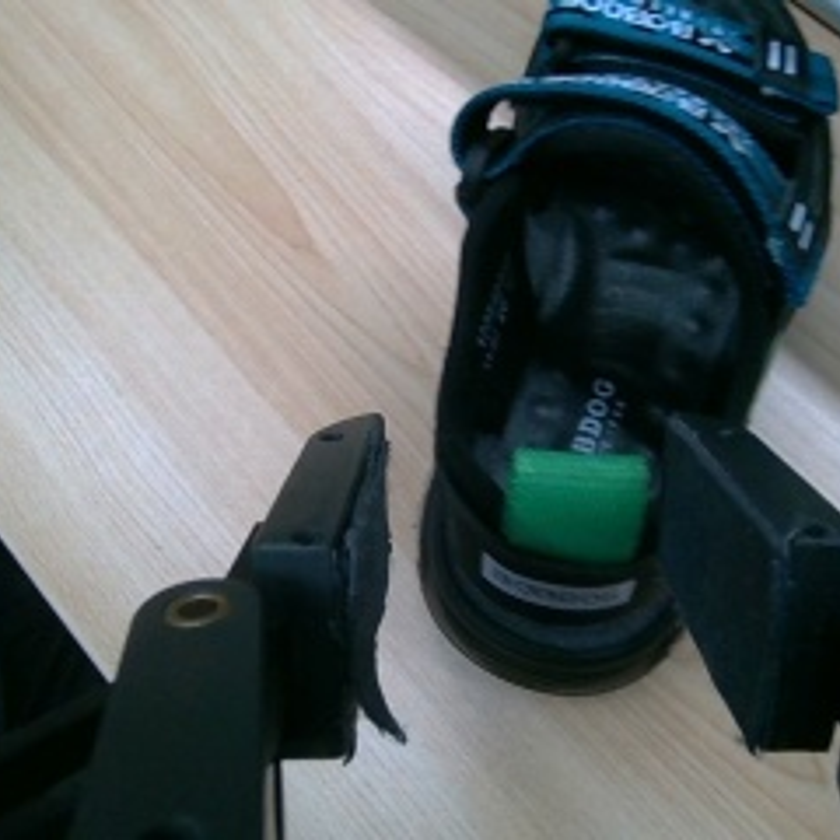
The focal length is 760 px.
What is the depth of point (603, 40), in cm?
14.9
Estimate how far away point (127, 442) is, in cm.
21.8
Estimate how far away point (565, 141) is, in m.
0.14
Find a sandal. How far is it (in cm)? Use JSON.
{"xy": [642, 197], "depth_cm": 14.1}
